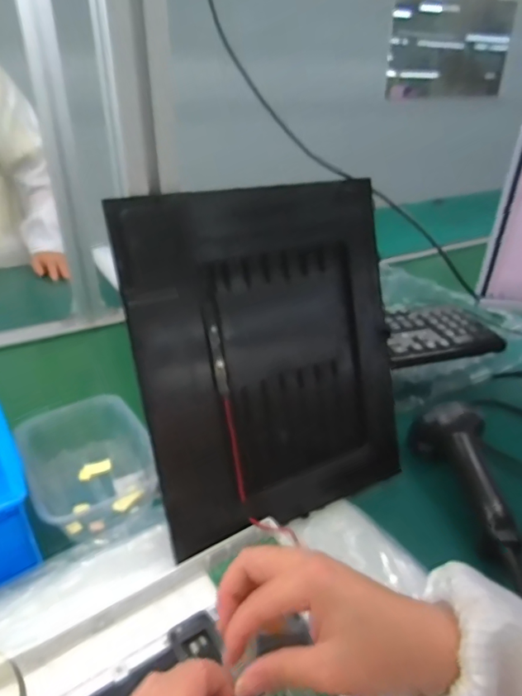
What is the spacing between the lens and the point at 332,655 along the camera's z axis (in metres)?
0.230

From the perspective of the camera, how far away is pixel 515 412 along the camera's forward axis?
580 mm

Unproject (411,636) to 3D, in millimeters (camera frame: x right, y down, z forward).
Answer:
(73, 140, 231)

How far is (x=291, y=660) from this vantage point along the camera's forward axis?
0.776ft

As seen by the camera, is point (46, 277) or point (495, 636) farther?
point (46, 277)

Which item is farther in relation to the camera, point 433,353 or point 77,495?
point 433,353

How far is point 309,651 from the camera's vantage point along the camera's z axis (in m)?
0.235

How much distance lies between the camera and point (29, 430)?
0.491 meters

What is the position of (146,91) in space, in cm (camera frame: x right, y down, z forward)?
(-7.8, -17.5, 32.4)

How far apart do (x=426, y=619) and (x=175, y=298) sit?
0.844 ft

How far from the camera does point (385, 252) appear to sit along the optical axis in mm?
1385

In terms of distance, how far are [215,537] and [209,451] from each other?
0.241 ft

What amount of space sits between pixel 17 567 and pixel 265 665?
0.249m

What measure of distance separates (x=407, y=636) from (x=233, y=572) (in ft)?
0.316

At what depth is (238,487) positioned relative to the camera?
0.403m

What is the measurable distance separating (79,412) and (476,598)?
41.4cm

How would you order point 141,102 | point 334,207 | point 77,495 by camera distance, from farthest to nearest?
point 77,495 > point 334,207 > point 141,102

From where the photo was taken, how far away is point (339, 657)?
0.229m

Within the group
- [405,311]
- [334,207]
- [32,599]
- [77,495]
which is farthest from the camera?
[405,311]

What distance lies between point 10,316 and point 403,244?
1.022m

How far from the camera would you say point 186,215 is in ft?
1.173

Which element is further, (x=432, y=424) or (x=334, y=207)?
(x=432, y=424)

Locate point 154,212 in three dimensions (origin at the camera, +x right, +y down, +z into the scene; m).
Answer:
(-0.077, -0.099, 0.346)
